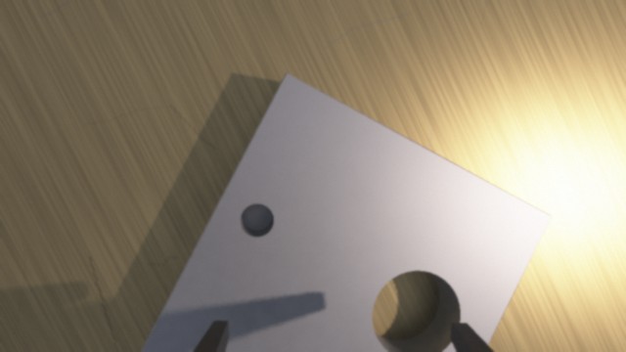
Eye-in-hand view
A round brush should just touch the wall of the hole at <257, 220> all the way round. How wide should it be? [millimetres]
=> 12
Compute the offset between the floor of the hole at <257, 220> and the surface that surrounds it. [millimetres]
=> 20
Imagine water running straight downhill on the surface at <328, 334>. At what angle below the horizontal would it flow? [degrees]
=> 0
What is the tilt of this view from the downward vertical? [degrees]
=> 6
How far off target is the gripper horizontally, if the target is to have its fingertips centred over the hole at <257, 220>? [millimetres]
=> 37
